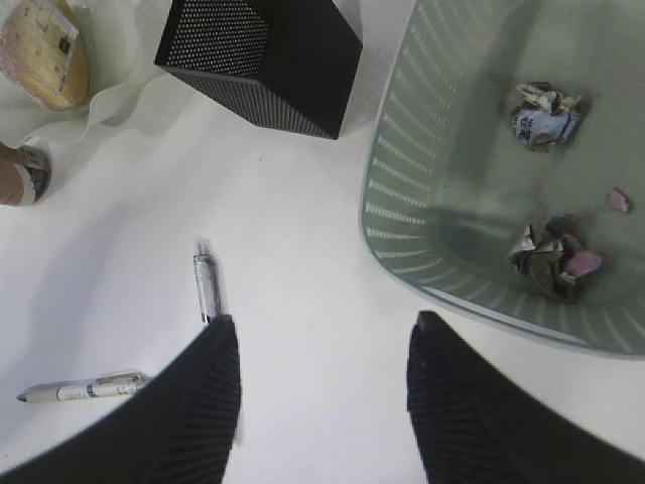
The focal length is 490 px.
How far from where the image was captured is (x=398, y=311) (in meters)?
0.315

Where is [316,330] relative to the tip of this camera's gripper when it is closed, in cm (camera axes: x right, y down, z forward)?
(-0.4, 4.7, 21.5)

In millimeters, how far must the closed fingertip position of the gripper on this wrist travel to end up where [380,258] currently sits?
116

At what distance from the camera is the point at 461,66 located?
0.306 meters

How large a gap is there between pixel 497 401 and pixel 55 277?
0.452 meters

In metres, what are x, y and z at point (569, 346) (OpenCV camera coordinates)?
(0.094, 0.047, 0.191)

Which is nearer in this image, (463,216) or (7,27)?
(463,216)

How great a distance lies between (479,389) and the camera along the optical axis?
83 millimetres

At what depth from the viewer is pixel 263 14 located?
33.6 centimetres

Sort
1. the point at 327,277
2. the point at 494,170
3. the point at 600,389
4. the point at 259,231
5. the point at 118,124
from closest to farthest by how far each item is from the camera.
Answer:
the point at 600,389 → the point at 494,170 → the point at 327,277 → the point at 259,231 → the point at 118,124

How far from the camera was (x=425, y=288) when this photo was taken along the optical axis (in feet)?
0.731

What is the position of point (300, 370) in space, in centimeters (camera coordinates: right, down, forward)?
(-1.6, 10.0, 33.7)

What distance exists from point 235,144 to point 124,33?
0.166 m

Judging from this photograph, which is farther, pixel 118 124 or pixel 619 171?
pixel 118 124

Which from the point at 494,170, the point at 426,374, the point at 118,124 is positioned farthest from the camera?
the point at 118,124

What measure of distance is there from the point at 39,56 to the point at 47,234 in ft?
0.510

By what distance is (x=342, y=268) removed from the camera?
335mm

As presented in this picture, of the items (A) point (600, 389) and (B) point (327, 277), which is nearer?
(A) point (600, 389)

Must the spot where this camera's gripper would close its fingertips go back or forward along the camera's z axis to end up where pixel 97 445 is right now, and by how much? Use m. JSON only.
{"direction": "back", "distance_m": 0.053}

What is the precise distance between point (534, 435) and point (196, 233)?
34.4cm

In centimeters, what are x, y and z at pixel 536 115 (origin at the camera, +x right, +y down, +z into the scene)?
(12.2, -6.2, 28.7)

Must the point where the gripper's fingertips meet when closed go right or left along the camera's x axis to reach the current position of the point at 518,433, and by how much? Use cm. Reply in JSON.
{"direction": "right", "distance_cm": 2.9}

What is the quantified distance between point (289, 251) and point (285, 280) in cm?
2.1

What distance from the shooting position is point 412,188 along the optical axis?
0.293m

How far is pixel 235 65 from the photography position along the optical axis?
0.332m

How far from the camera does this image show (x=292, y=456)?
1.089ft

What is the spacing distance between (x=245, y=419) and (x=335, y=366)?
79mm
